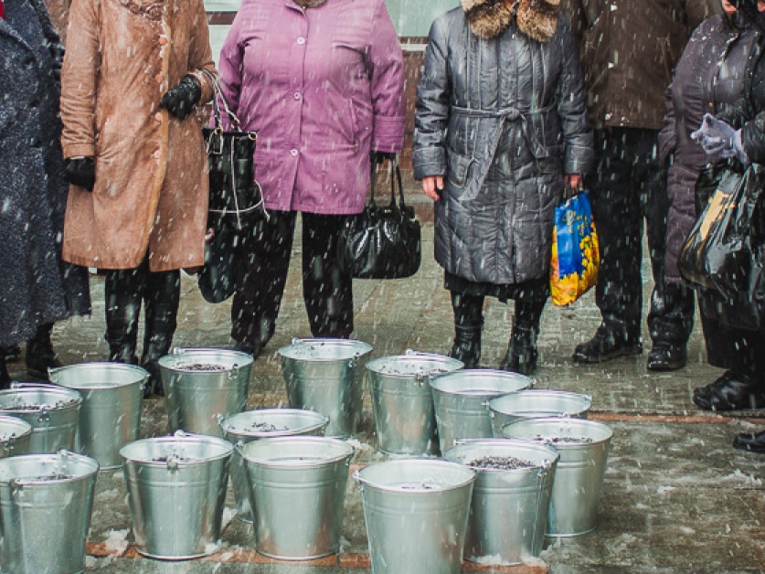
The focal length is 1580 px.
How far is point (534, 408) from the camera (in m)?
5.30
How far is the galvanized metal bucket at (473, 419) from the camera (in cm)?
552.0
